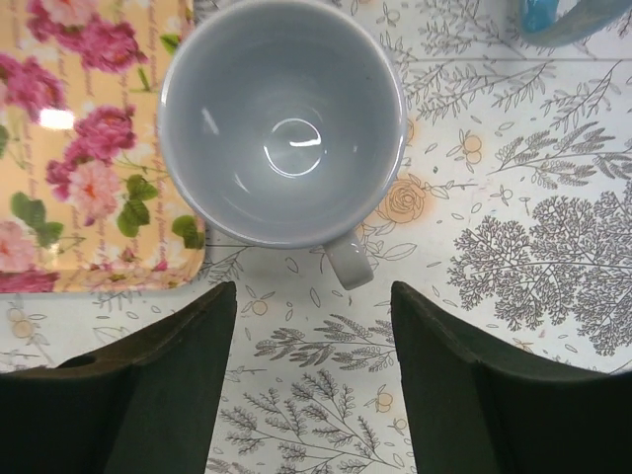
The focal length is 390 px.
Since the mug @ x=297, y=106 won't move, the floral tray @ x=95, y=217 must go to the right in the image to meet it.
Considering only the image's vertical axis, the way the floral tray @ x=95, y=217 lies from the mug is down.
